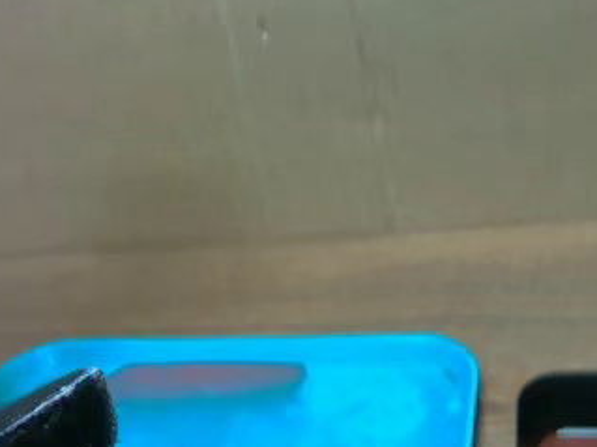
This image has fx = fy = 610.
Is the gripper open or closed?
It's not possible to tell, as only one dark fingertip seems to be in view.
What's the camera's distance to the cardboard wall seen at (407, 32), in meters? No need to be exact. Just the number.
0.56
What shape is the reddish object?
It looks long and thin with rounded ends.
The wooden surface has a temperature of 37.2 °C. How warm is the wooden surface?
37.2 °C
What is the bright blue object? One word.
Tray
